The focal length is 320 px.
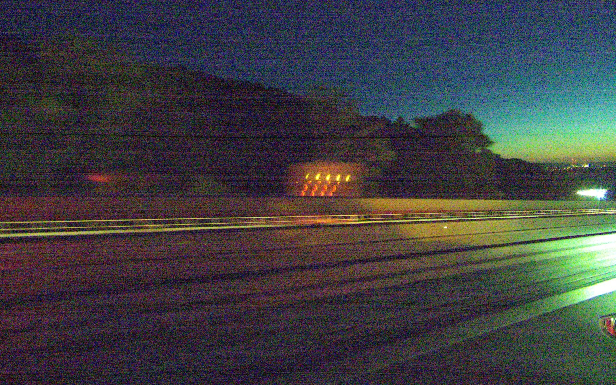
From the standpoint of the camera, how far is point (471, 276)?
504 cm

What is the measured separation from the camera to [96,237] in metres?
2.38

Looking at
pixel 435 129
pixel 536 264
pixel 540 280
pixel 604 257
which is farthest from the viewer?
pixel 435 129

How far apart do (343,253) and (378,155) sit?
3758cm

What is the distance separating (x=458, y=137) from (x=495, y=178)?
44.4 ft

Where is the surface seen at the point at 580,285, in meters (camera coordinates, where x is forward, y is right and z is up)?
(5.51, 4.71, -1.51)

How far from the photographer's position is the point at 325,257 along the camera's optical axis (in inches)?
131

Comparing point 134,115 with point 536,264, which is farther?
point 134,115

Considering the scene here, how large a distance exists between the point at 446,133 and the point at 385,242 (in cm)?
5487

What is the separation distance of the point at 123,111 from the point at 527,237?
31.7m

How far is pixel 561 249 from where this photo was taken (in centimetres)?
595

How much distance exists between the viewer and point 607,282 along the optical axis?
5.59 metres

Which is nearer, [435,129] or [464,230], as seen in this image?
[464,230]

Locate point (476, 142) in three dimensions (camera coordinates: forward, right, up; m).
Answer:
(60.09, 31.59, 9.62)

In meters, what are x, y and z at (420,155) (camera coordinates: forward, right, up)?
(54.30, 18.92, 6.54)

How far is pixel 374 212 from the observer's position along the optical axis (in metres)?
3.75

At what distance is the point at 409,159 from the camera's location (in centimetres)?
5919

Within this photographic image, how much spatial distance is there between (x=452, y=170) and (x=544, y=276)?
53999 mm

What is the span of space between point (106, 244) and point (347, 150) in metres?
37.3

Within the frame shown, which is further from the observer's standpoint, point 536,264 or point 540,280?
point 536,264

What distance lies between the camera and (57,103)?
2308 cm

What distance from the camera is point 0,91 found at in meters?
24.6

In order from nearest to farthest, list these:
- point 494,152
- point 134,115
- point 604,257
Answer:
point 604,257, point 134,115, point 494,152
